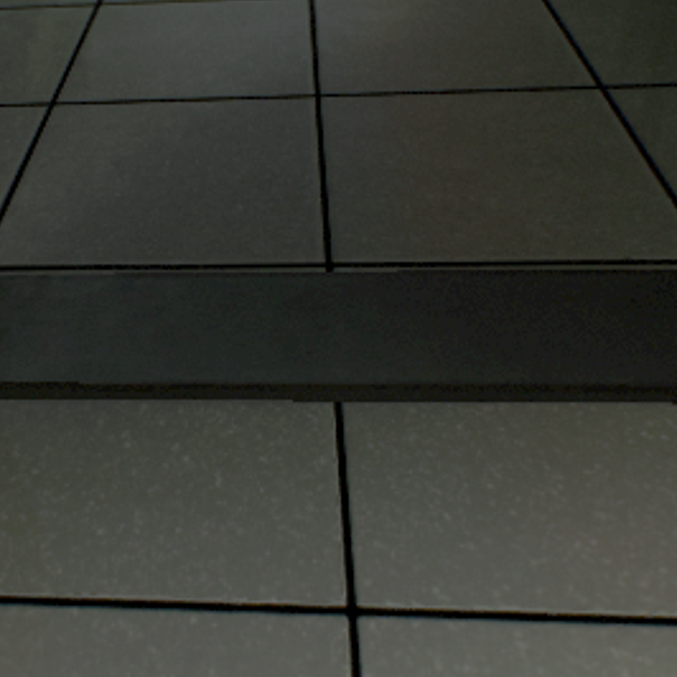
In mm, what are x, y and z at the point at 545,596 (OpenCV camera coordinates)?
(178, 229, 792)

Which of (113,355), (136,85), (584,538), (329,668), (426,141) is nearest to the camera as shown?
(329,668)

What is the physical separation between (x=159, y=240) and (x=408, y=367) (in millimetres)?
431

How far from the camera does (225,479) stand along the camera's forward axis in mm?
861

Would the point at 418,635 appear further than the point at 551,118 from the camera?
No

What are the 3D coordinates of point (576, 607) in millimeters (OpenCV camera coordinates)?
(203, 235, 787)

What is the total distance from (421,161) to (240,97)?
0.38 meters

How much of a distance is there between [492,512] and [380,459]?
0.12 metres

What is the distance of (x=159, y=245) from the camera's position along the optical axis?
1147 mm

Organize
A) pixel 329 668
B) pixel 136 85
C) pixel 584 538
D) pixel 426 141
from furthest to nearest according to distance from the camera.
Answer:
pixel 136 85 → pixel 426 141 → pixel 584 538 → pixel 329 668

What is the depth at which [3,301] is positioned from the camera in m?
1.01

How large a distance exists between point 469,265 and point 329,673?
59 centimetres

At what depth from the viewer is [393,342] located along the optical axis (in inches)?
38.6

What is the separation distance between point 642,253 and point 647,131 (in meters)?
0.34

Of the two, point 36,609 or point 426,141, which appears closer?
point 36,609

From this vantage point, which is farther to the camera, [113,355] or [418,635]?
[113,355]

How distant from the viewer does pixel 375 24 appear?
67.9 inches

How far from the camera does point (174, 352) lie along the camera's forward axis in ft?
3.13

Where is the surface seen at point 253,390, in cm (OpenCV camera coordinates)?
(-10, 6, 93)

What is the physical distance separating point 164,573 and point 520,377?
0.44m

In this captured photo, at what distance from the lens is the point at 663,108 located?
146 cm

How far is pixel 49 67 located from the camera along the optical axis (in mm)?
1569

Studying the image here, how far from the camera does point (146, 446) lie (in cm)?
89
